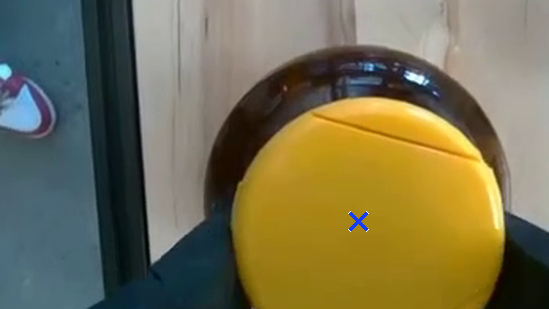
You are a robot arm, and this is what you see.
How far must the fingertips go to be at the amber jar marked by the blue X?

0.025 metres in a straight line.

